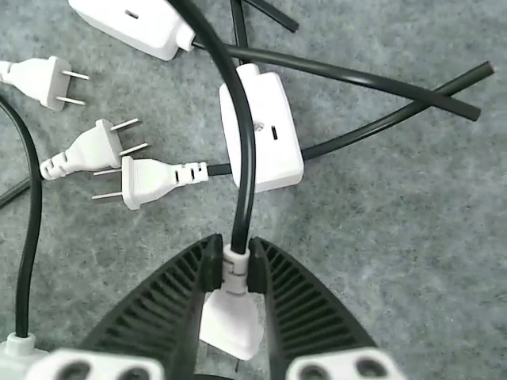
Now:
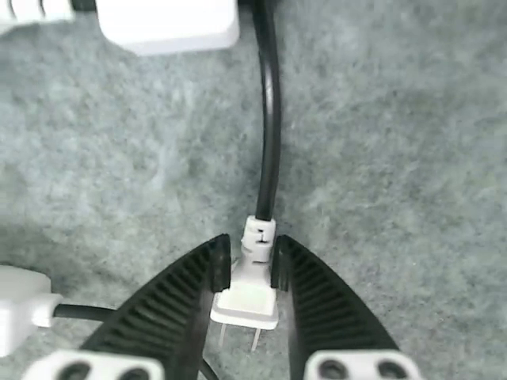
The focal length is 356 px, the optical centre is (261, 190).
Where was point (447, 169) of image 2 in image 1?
[452, 242]
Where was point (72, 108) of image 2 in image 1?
[200, 232]
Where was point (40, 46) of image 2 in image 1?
[183, 197]
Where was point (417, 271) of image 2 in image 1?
[456, 327]
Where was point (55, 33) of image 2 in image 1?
[193, 189]
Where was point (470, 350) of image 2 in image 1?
out of view
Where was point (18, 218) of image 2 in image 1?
hidden
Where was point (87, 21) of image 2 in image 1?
[212, 180]
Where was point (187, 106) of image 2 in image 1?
[271, 221]
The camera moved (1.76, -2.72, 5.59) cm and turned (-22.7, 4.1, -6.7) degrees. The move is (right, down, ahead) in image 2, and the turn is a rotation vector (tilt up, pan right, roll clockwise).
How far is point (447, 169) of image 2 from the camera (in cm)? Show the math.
In image 1: (452, 242)
Lens distortion: small
Without the rotation = (452, 242) rotated by (22.7, -4.1, 6.7) degrees = (423, 120)
Shift in y = 120 - 169 = -49 px
Pixels from centre = 120 - 190 = -70 px
Depth = (focal length * move down - pixels from centre * move ahead) / shift = (356 * (-2.72) - (-70) * 5.59) / (-49) = (-968.32 - (-391.3)) / (-49) = -577.02 / (-49) = 11.8 cm
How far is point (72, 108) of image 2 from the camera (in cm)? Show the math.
In image 1: (200, 232)
Lens distortion: small
Without the rotation = (200, 232) rotated by (22.7, -4.1, 6.7) degrees = (174, 78)
Shift in x = 174 - 72 = 102 px
Pixels from centre = 174 - 261 = -87 px
Depth = (focal length * move right - pixels from centre * move ahead) / shift = (356 * 1.76 - (-87) * 5.59) / 102 = (626.56 - (-486.33)) / 102 = 1112.89 / 102 = 10.9 cm
